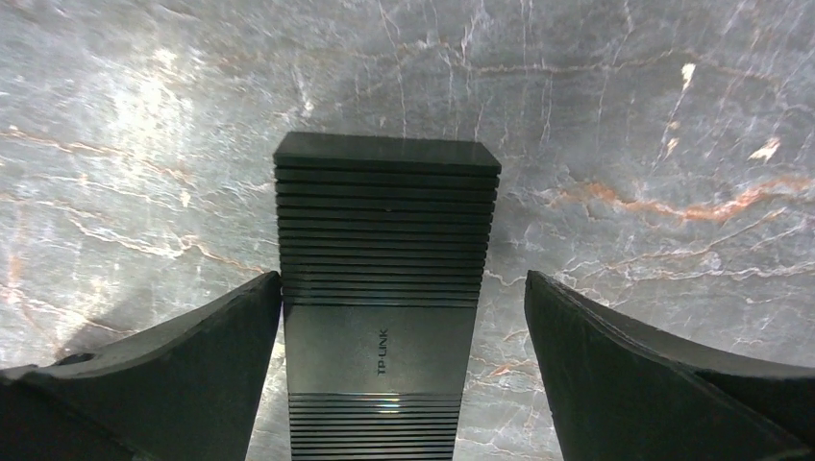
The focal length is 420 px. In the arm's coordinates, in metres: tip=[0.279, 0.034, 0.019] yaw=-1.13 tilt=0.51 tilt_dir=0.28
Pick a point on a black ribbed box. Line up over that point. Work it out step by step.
Black ribbed box: at (385, 199)
Where the gripper would land: (402, 279)
Offset right in the picture ≈ -0.007 m
Offset up in the picture ≈ 0.035 m
Picture right, in the arm's axes = (cos(yaw), sin(yaw)) = (cos(-1.13), sin(-1.13)) = (0.427, -0.904)
Picture up, in the arm's axes = (-sin(yaw), cos(yaw)) = (0.904, 0.427)
Move = offset right * picture right + offset up * picture up = -0.007 * (0.427, -0.904) + 0.035 * (0.904, 0.427) = (0.029, 0.021) m
New position = tip + move = (0.279, 0.034) + (0.029, 0.021) = (0.308, 0.055) m
Distance to move = sqrt(0.029^2 + 0.021^2) = 0.036 m
Lined up before the move (within 0.02 m)? 0.036 >= 0.02, so no
